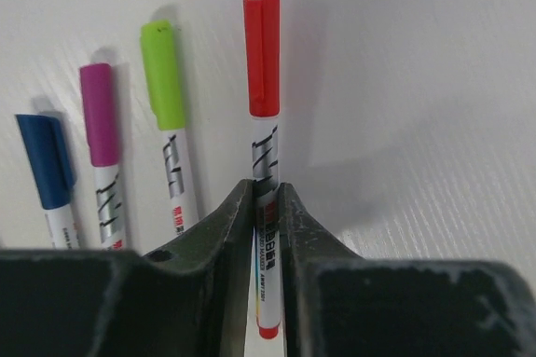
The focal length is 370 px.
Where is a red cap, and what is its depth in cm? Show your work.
Pixel: (260, 6)
Edges: (247, 54), (279, 54)
Apparent span = 279 - 247 = 32 px
Real span ≈ 1.1 cm
Depth = focal length · real span / apparent span = 370 · 1.1 / 32 = 12.7 cm
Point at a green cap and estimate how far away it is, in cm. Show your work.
Pixel: (157, 39)
Edges: (154, 22), (169, 129)
Apparent span = √((169 - 154)² + (129 - 22)²) = 108 px
Real span ≈ 4.1 cm
Depth = focal length · real span / apparent span = 370 · 4.1 / 108 = 14.0 cm
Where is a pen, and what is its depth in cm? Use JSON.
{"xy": [40, 130], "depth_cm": 15.1}
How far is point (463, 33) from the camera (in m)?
0.137
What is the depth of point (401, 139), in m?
0.146
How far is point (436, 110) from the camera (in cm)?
14.3
